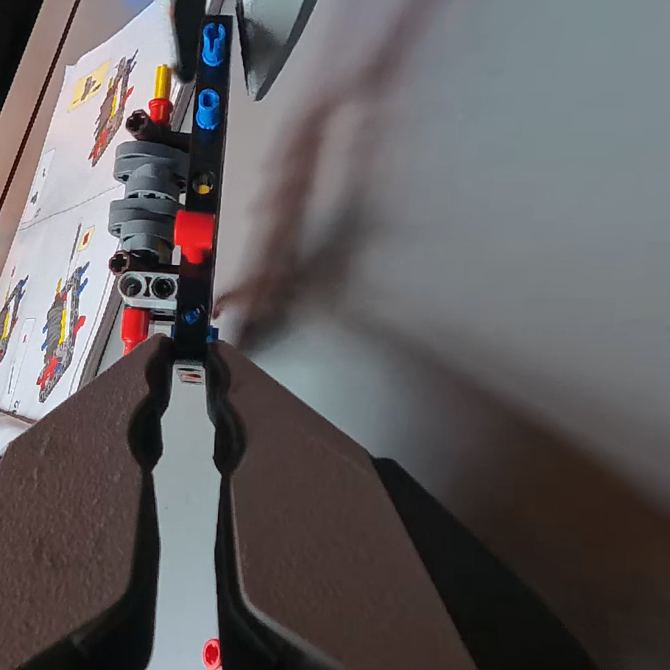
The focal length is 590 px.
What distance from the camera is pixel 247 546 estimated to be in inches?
3.00

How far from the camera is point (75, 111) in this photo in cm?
40.0

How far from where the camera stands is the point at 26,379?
0.290 metres

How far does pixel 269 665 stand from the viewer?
66 mm

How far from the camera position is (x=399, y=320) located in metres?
0.157

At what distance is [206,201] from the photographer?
14.3 cm

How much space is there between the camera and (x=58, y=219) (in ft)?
1.126

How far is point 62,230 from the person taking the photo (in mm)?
332
